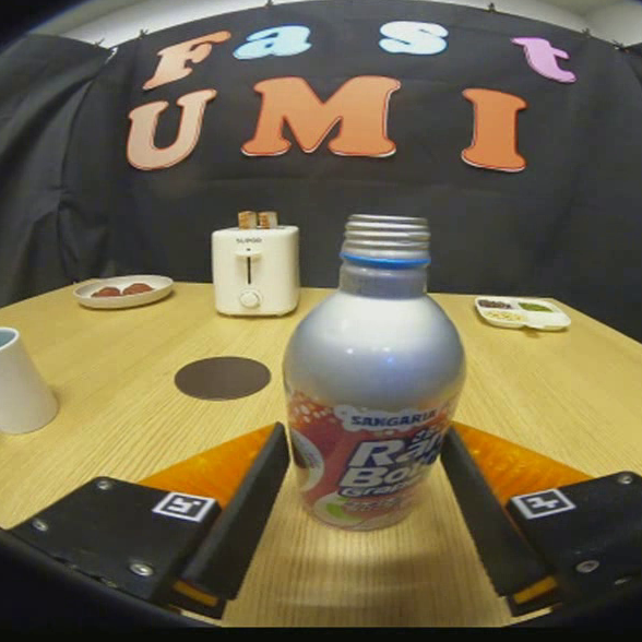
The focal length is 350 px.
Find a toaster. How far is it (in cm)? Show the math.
Pixel: (254, 270)
Opposite edges: (212, 264), (298, 264)
Size in pixels = 298 - 212 = 86 px
Actual size ≈ 15.5 cm
Depth = focal length · actual size / size in pixels = 350 · 15.5 / 86 = 63.1 cm
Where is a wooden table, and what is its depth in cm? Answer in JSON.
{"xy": [628, 414], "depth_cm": 27.1}
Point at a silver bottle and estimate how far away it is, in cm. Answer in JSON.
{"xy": [373, 381], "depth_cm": 10.4}
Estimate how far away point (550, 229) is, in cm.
79.8
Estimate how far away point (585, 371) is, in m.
0.394
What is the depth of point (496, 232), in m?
0.817
